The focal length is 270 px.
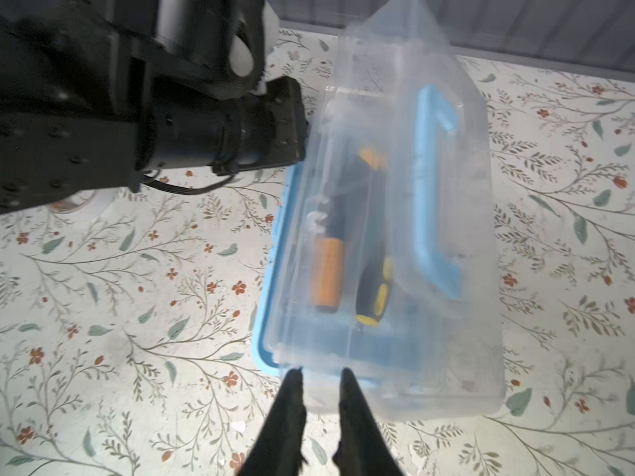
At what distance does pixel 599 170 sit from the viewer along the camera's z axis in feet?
1.14

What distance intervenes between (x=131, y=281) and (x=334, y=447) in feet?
1.01

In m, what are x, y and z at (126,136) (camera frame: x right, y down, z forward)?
(-0.095, -0.047, 0.132)

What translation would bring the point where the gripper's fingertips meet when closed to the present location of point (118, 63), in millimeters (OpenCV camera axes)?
(-91, -124, 27)

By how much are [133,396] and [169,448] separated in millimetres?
69

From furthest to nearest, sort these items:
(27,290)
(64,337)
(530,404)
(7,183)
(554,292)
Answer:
(27,290), (64,337), (554,292), (530,404), (7,183)

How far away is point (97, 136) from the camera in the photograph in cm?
12.3

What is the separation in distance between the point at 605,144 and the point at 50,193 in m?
0.57

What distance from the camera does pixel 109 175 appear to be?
0.448 ft

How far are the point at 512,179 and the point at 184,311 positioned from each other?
45.5 centimetres

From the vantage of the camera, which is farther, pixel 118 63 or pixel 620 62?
pixel 620 62

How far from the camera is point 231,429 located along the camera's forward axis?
290mm

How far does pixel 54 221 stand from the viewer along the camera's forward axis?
1.284 feet

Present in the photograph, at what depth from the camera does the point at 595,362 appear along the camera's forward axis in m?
0.28

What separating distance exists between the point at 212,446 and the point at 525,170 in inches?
19.40

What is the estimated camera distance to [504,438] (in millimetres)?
267

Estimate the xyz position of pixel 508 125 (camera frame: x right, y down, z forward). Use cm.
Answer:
(27.6, -15.2, 37.8)

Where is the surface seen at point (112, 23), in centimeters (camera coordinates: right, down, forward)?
(-8.9, -8.8, 11.5)

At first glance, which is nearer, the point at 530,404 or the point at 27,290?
the point at 530,404

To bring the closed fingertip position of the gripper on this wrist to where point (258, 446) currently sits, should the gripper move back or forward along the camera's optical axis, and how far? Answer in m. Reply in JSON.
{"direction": "back", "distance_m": 0.033}

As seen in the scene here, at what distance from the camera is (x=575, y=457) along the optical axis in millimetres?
258

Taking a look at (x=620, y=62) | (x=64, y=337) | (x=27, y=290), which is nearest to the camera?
(x=64, y=337)

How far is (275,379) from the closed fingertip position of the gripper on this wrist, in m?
0.23

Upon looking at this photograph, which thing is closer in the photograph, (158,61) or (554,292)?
(158,61)

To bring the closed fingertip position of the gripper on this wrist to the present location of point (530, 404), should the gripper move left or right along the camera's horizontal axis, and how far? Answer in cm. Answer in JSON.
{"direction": "right", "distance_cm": 21.8}

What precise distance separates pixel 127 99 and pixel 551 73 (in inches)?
21.92

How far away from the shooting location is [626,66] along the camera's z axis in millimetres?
409
